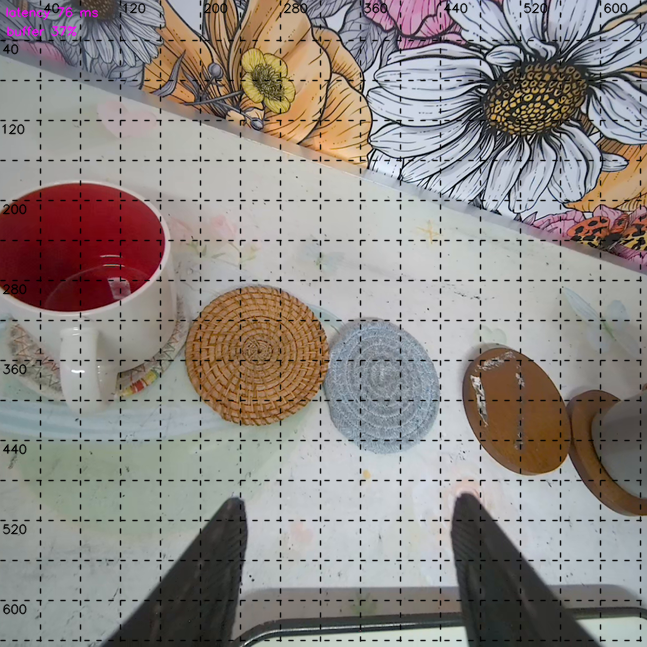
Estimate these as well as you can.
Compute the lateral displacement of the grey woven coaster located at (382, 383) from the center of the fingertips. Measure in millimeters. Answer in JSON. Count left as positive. {"left_mm": -28}
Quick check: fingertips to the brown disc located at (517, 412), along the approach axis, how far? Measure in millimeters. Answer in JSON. {"result_mm": 195}
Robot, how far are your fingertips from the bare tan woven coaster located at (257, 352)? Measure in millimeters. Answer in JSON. {"result_mm": 203}
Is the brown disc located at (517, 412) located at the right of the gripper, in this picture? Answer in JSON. {"result": true}
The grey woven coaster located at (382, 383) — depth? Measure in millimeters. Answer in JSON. {"result_mm": 305}
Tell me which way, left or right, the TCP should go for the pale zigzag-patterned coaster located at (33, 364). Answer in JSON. {"result": "left"}
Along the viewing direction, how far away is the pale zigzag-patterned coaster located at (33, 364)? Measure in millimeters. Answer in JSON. {"result_mm": 227}
